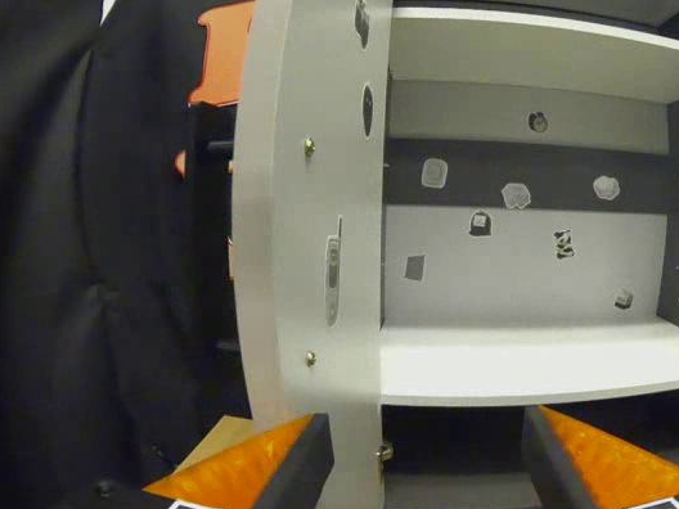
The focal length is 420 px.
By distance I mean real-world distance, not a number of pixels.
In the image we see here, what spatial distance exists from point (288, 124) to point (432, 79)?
50.6cm

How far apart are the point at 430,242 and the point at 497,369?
25.3cm

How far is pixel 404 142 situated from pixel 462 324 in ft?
1.069

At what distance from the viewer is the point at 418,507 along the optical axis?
0.414m

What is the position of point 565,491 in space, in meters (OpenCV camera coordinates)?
(0.055, 0.074, 0.080)

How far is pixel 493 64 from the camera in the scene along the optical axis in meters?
0.461

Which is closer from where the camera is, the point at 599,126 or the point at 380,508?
the point at 380,508

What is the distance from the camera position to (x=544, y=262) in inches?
22.92

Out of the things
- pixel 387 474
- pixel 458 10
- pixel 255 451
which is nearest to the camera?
pixel 255 451

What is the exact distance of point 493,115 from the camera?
0.551 meters

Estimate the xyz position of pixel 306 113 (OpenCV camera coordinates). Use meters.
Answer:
(-0.014, -0.060, 0.148)

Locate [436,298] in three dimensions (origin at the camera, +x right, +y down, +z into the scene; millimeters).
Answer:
(149, 80, 623)

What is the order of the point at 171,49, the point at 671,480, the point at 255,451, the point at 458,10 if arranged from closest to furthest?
1. the point at 671,480
2. the point at 255,451
3. the point at 458,10
4. the point at 171,49

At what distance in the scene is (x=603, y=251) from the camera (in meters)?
0.560

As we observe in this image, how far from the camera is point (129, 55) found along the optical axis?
0.751m

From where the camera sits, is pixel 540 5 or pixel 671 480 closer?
pixel 671 480

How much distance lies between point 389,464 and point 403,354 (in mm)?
197

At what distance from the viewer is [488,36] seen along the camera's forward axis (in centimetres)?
37.6

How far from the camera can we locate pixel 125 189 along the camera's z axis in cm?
79.0

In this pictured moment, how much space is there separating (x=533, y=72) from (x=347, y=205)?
1.424 ft

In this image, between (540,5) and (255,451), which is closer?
(255,451)

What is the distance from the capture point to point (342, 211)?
0.215 metres

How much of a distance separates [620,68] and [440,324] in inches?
19.59
